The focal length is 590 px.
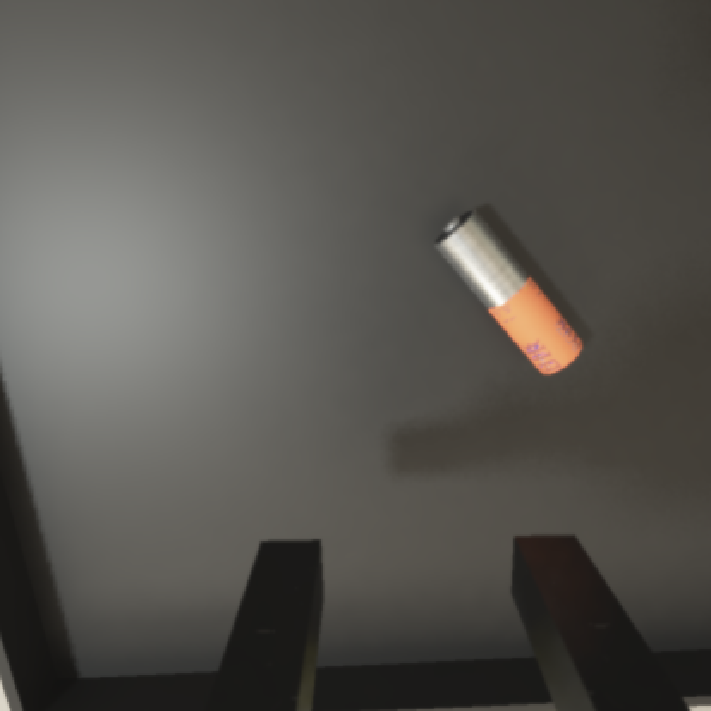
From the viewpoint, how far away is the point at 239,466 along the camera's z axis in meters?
0.191

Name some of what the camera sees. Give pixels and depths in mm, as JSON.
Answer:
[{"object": "battery", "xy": [509, 292], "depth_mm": 162}, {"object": "tray", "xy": [296, 322], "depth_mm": 179}]

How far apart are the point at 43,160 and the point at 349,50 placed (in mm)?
87

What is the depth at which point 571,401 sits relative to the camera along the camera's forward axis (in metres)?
0.185

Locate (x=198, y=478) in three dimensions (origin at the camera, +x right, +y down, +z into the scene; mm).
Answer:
(-51, 40, 192)

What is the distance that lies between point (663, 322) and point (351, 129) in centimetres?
10.8

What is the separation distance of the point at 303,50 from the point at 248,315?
7.2 cm

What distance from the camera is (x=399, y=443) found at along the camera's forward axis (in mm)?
189

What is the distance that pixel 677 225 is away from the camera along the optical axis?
17.1cm

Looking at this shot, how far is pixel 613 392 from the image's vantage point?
0.184m

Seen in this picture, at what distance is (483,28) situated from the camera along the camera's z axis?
0.158 metres

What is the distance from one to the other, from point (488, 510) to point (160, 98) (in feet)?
0.515

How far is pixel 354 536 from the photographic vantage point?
0.198 meters

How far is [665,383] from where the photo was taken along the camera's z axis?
7.23 inches

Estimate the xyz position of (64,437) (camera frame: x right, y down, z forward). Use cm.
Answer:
(-9.2, 2.6, 18.9)
